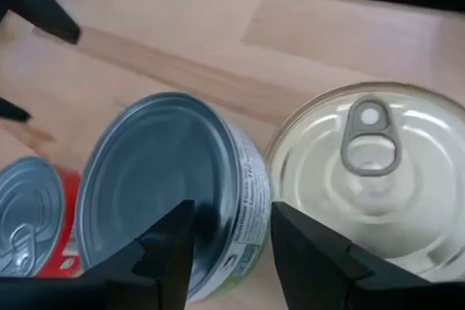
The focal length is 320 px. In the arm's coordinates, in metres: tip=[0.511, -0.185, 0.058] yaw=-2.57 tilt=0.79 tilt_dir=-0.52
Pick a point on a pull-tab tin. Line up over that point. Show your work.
Pull-tab tin: pixel (380, 170)
Where the gripper would land: (236, 213)
Gap right in the image ≈ 0.049 m
Gap up in the image ≈ 0.017 m
Image right, in the arm's axes = (cos(yaw), sin(yaw)) = (cos(-2.57), sin(-2.57)) = (-0.841, -0.541)
Image up, in the arm's axes = (-sin(yaw), cos(yaw)) = (0.541, -0.841)
Move = gap right × image right + gap up × image up = 0.049 × (-0.841, -0.541) + 0.017 × (0.541, -0.841) = (-0.032, -0.041) m
New position = tip + move = (0.511, -0.185) + (-0.032, -0.041) = (0.479, -0.226) m
Length of the move = √((-0.032)² + (-0.041)²) = 0.052 m
Already lined up (within 0.02 m)? 0.052 ≥ 0.02, so no
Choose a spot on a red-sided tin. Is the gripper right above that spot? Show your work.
Red-sided tin: pixel (20, 223)
Where the gripper would land: (236, 213)
Gap right in the image ≈ -0.160 m
Gap up in the image ≈ 0.009 m, ignoring height (the point only appears below the landing spot because of the viewpoint)
Image right, in the arm's axes = (cos(yaw), sin(yaw)) = (cos(-2.57), sin(-2.57)) = (-0.841, -0.541)
Image up, in the arm's axes = (-sin(yaw), cos(yaw)) = (0.541, -0.841)
Move = gap right × image right + gap up × image up = -0.160 × (-0.841, -0.541) + 0.009 × (0.541, -0.841) = (0.139, 0.079) m
New position = tip + move = (0.511, -0.185) + (0.139, 0.079) = (0.650, -0.106) m
Length of the move = √(0.139² + 0.079²) = 0.160 m
Lined up (within 0.02 m)? 0.160 ≥ 0.02, so no
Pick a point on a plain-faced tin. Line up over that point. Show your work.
Plain-faced tin: pixel (165, 175)
Where the gripper would land: (236, 213)
Gap right in the image ≈ -0.025 m
Gap up in the image ≈ 0.015 m
Image right, in the arm's axes = (cos(yaw), sin(yaw)) = (cos(-2.57), sin(-2.57)) = (-0.841, -0.541)
Image up, in the arm's axes = (-sin(yaw), cos(yaw)) = (0.541, -0.841)
Move = gap right × image right + gap up × image up = -0.025 × (-0.841, -0.541) + 0.015 × (0.541, -0.841) = (0.029, 0.001) m
New position = tip + move = (0.511, -0.185) + (0.029, 0.001) = (0.540, -0.184) m
Length of the move = √(0.029² + 0.001²) = 0.029 m
Already lined up (within 0.02 m)? 0.029 ≥ 0.02, so no
